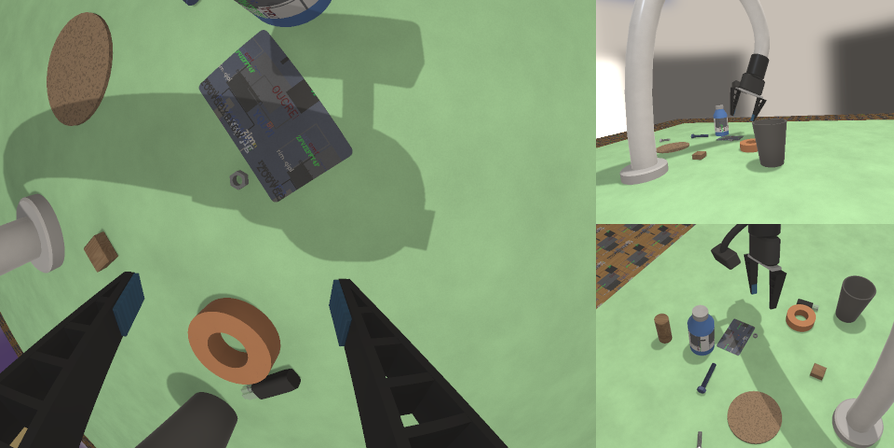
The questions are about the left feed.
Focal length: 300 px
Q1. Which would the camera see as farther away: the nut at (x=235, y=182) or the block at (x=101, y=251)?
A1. The block

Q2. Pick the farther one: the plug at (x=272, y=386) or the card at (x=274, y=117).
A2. The plug

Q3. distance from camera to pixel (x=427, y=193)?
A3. 149 mm

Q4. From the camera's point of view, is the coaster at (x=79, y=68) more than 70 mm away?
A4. Yes

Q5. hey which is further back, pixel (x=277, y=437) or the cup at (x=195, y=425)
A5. Pixel (x=277, y=437)

